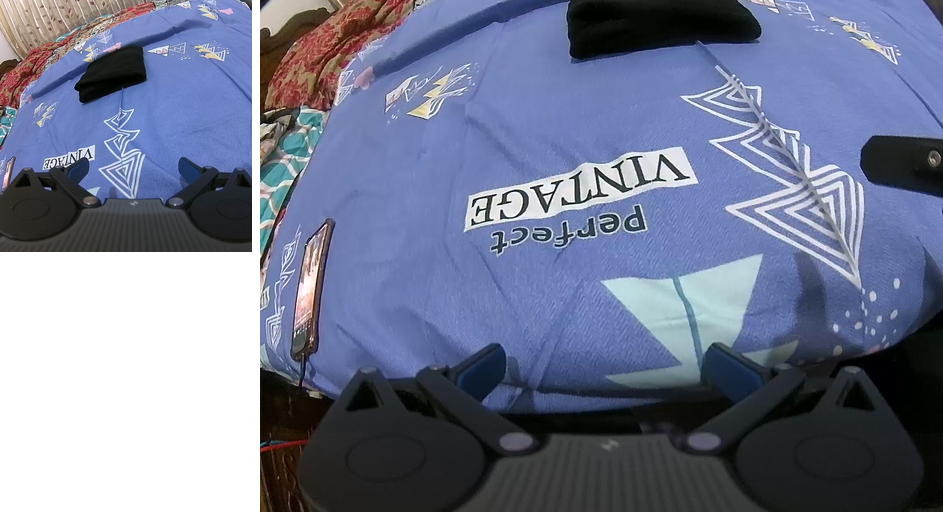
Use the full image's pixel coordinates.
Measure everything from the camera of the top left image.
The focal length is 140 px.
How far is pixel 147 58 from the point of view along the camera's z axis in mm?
433

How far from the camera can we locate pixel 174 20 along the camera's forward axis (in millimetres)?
479

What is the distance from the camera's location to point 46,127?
1.367 ft

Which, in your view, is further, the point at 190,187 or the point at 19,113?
the point at 19,113

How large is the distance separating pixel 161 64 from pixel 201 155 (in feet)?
0.963

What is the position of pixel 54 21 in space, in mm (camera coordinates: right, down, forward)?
(-719, -1022, 1010)

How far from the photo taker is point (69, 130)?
35.8cm

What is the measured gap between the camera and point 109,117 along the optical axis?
32.3 cm

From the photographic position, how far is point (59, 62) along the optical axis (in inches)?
27.10

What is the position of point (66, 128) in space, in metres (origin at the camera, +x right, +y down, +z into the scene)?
(-0.164, 0.006, 0.373)

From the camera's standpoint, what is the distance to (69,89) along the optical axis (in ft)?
1.856

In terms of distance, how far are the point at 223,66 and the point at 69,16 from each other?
1385 millimetres

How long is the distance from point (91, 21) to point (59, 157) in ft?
4.309

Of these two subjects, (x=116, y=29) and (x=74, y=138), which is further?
(x=116, y=29)

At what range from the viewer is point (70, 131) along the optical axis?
0.356m

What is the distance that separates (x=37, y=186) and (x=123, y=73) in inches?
13.19

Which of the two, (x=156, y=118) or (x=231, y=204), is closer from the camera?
(x=231, y=204)
